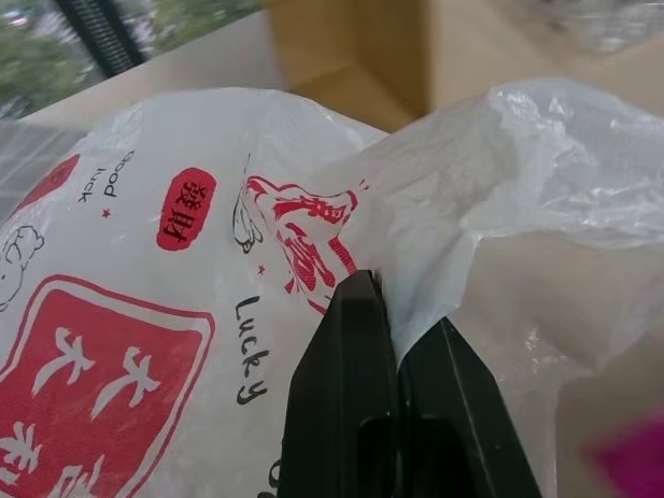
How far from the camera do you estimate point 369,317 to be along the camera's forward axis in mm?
70

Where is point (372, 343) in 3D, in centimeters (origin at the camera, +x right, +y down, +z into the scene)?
(0.6, 1.5, 6.6)

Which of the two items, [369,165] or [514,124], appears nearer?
[514,124]

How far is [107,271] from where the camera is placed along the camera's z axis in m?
0.142

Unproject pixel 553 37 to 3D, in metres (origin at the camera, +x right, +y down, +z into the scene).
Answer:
(0.170, -0.163, 0.323)

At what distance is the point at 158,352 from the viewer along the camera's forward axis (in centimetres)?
13.1

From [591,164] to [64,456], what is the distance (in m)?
0.155

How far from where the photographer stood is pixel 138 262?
14.4 cm

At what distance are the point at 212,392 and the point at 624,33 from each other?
34.8cm

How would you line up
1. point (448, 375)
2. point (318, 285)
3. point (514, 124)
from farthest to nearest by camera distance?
point (318, 285)
point (514, 124)
point (448, 375)

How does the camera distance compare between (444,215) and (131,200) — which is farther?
(131,200)

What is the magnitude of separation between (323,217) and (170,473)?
0.084 m

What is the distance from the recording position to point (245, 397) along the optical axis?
120 mm

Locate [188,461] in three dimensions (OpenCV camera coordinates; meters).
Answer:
(-0.039, 0.059, 0.115)

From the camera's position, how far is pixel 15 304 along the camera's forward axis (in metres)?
0.138

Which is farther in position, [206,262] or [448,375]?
[206,262]

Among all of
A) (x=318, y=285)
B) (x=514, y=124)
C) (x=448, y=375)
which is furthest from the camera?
(x=318, y=285)

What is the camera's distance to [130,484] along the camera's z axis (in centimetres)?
11.4

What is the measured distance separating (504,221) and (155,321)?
109mm

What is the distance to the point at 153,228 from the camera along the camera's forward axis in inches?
5.88

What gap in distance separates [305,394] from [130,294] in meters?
0.100

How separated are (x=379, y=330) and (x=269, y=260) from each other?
0.248ft

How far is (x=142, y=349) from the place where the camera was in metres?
0.131
